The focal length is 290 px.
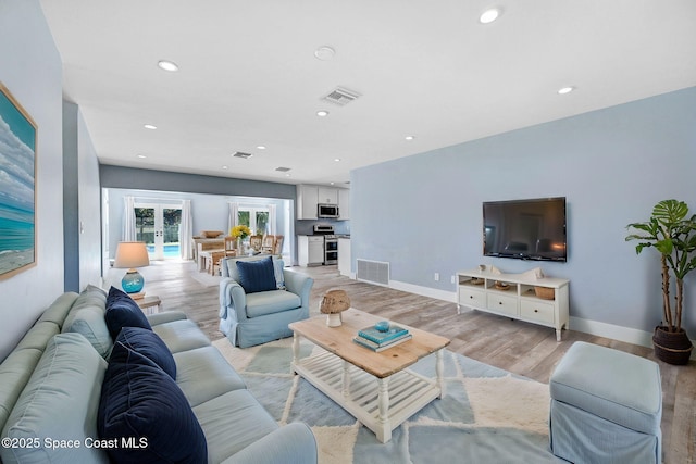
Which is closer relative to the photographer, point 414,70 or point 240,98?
point 414,70

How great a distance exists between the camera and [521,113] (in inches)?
129

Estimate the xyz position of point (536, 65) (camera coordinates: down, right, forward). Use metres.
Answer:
(-1.31, 1.49, 2.29)

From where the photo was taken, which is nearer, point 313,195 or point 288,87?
point 288,87

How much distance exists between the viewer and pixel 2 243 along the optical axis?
115cm

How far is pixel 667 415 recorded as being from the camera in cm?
189

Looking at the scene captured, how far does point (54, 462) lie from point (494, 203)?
4.36 metres

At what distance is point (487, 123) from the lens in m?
3.58

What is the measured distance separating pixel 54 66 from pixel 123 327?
1.91m

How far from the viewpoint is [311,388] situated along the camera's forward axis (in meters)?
2.23

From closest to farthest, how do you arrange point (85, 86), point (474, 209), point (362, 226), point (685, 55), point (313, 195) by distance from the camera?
point (685, 55), point (85, 86), point (474, 209), point (362, 226), point (313, 195)

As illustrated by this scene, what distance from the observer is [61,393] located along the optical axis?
0.80 meters

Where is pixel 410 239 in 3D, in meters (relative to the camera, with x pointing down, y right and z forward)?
(0.14, 1.13, 5.25)

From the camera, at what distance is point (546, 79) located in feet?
8.25

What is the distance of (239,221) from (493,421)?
10.5 metres

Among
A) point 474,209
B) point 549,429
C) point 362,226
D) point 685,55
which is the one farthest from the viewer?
point 362,226

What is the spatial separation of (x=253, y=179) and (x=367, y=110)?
17.1 ft

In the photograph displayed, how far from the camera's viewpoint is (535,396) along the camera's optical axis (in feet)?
6.88

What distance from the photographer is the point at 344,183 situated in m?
8.89

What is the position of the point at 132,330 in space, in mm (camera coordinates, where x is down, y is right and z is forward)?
(487, -1062, 1429)

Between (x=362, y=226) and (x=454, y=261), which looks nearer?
(x=454, y=261)

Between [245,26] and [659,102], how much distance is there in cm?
382

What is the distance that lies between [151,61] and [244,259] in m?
2.18
